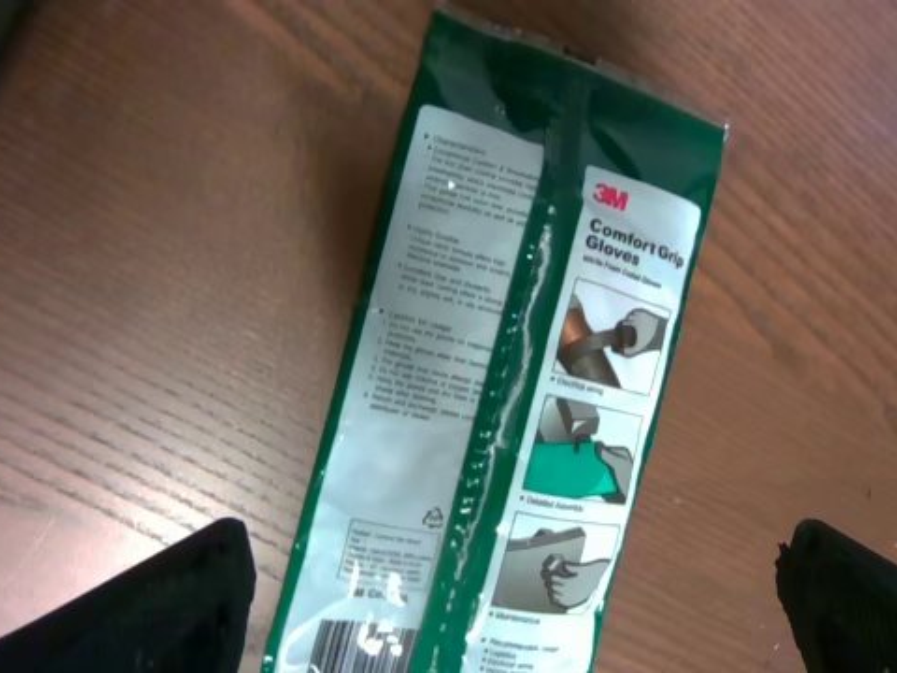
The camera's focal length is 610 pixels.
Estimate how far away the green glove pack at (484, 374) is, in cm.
25.5
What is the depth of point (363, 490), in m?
0.227
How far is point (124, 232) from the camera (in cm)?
20.9
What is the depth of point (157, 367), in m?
0.215
